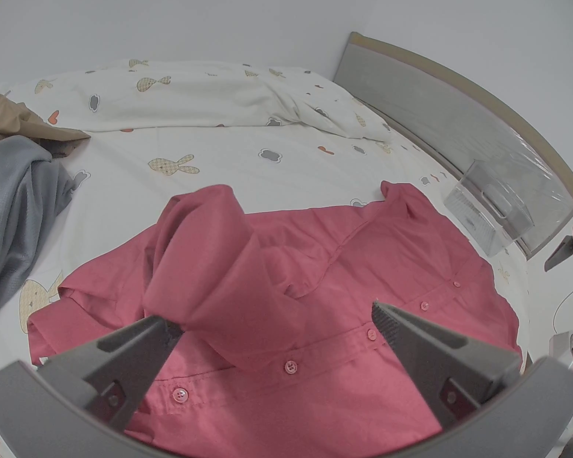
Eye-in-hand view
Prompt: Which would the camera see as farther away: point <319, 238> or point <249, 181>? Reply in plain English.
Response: Point <249, 181> is more distant.

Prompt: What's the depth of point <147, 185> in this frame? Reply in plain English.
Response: It's about 220 mm away.

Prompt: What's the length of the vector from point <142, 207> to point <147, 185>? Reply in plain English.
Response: Just about 42 mm.

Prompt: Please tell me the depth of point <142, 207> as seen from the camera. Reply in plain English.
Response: Somewhere near 198 mm.

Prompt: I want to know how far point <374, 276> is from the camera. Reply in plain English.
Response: Looks like 228 mm.

